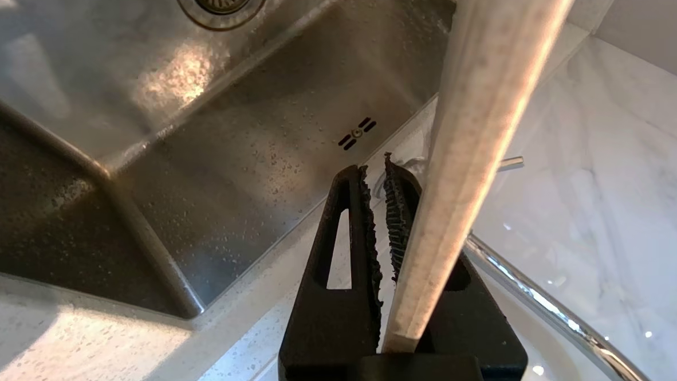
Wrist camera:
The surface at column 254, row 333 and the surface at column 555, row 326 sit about 315 millimetres from each other.
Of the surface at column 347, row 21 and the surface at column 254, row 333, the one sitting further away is the surface at column 347, row 21.
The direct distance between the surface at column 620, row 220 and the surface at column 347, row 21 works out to 423 millimetres.
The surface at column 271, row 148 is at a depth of 417 millimetres.
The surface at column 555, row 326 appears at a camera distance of 355 millimetres.
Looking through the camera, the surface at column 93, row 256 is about 269 millimetres away.
